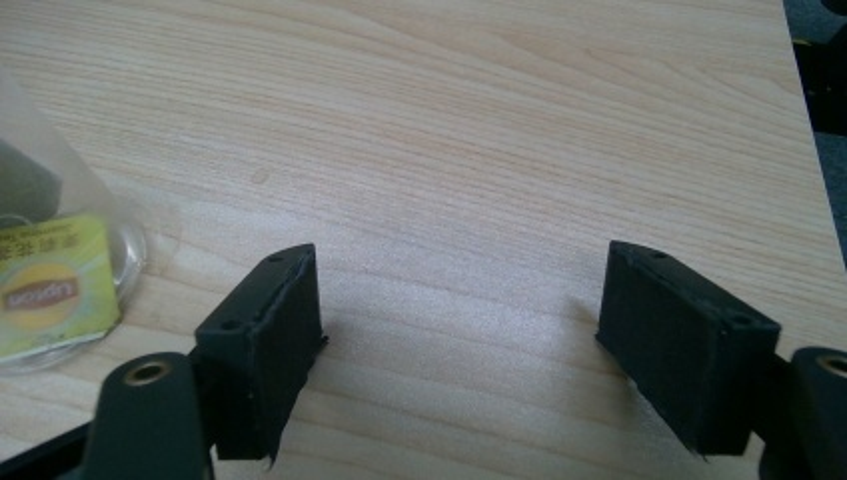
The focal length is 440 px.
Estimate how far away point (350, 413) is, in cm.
9.6
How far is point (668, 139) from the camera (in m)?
0.136
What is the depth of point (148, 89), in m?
0.148
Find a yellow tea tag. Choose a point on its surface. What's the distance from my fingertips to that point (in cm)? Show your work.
Where the fingertips would meet: pixel (457, 265), depth ~ 11.2 cm
Yellow tea tag: pixel (60, 313), depth ~ 10.2 cm
Forward = object depth - fingertip depth = 10.2 - 11.2 = -1.0 cm
Right of the fingertips ~ -9.5 cm
Down from the fingertips ~ 1.1 cm
Distance = sqrt(forward**2 + right**2 + down**2) = sqrt((-1.0)**2 + (-9.5)**2 + 1.1**2) = 9.6 cm
